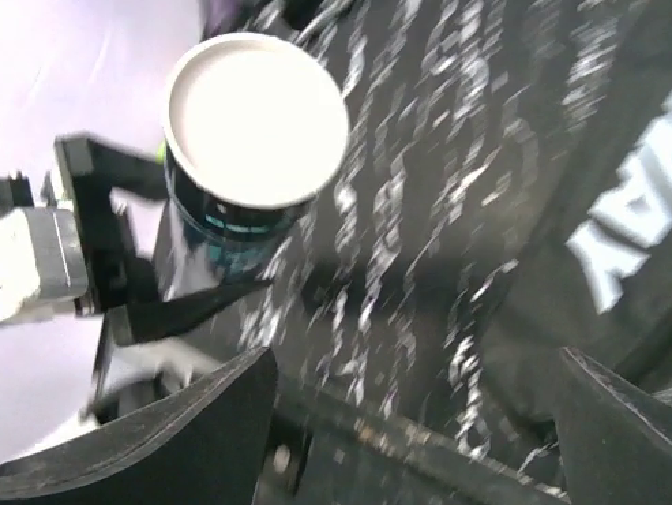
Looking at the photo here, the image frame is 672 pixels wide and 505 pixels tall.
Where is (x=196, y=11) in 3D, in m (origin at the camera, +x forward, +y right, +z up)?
(0.853, -0.185, 0.327)

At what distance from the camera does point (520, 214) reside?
1.439ft

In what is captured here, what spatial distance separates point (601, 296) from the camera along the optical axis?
377 millimetres

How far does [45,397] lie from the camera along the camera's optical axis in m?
0.810

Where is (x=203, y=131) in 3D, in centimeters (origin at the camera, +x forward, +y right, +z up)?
(22.0, -4.6, 4.2)

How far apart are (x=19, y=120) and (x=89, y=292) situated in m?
0.487

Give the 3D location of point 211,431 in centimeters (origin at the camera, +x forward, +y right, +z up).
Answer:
(10.9, -2.2, -3.3)

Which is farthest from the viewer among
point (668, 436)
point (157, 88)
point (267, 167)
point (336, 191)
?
point (157, 88)

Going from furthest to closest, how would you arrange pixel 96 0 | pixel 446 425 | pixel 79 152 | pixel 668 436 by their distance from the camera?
1. pixel 96 0
2. pixel 446 425
3. pixel 79 152
4. pixel 668 436

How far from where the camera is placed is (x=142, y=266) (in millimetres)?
368

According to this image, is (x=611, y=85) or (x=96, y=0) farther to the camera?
(x=96, y=0)

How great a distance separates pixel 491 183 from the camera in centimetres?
46.0

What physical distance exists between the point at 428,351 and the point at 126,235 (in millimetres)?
245

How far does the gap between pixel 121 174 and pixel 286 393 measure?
0.997 ft

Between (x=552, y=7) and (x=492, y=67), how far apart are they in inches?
2.47

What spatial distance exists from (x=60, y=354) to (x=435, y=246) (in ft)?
1.842

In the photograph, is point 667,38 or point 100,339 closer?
point 667,38

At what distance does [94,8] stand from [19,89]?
0.436 ft

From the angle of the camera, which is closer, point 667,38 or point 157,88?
point 667,38

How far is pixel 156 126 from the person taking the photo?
848mm

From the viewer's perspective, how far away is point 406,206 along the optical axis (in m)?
0.518

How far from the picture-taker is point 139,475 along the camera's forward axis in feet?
0.270

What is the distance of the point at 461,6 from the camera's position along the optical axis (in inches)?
19.98
